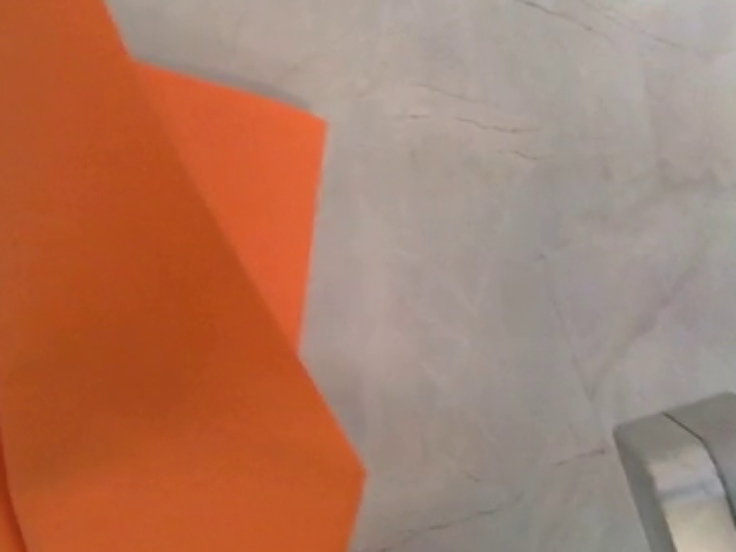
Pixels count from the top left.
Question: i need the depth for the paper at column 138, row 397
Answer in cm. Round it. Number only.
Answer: 12

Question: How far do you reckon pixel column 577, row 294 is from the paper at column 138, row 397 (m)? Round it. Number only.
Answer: 0.12

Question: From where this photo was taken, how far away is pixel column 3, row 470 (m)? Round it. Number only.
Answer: 0.11

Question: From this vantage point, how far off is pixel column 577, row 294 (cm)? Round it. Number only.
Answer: 20

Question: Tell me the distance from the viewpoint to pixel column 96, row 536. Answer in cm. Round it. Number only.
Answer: 12

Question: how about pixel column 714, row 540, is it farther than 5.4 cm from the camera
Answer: yes

